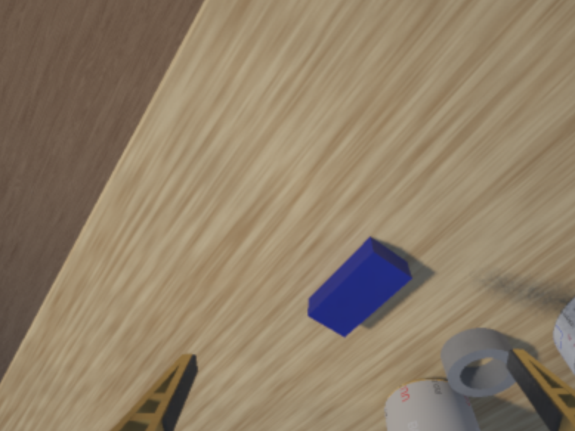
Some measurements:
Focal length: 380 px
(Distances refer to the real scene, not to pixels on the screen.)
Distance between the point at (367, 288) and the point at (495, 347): 9.9 cm
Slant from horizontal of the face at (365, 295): 0°
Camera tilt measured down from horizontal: 61°
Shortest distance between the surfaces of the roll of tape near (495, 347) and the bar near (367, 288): 7.0 cm
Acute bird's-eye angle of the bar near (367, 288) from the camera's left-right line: 55°
